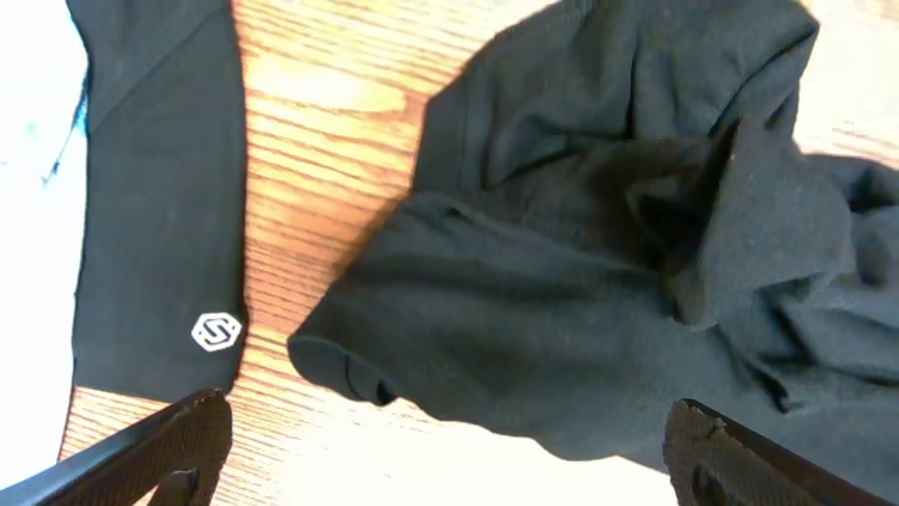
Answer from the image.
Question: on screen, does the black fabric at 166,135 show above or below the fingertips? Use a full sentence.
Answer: The black fabric at 166,135 appears above the fingertips in the image.

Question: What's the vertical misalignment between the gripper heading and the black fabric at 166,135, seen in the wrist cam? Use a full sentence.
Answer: In the wrist camera image, the vertical offset of the black fabric at 166,135 from the gripper's pointing line is 0.030m up.

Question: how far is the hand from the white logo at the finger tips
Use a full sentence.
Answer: From the fingertips, the distance to the white logo comes to 0.153m.

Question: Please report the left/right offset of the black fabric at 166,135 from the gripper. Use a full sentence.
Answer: Taken left-right from the claw, the black fabric at 166,135 is located 0.129m to the left.

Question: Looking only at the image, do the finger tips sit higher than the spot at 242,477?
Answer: Yes.

